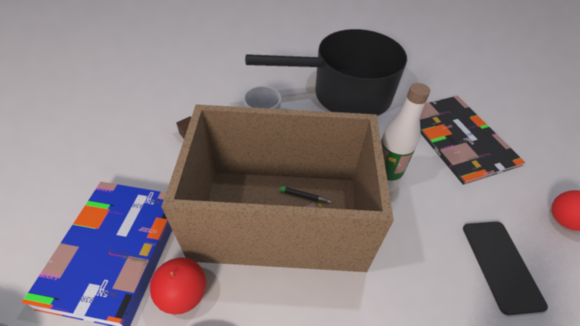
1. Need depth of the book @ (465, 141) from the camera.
765 mm
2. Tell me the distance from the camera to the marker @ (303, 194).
657 mm
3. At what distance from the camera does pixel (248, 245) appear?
524 mm
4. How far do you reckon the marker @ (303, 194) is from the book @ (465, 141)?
392 mm
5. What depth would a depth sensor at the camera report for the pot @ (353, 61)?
917 mm
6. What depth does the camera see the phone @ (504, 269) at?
582 mm
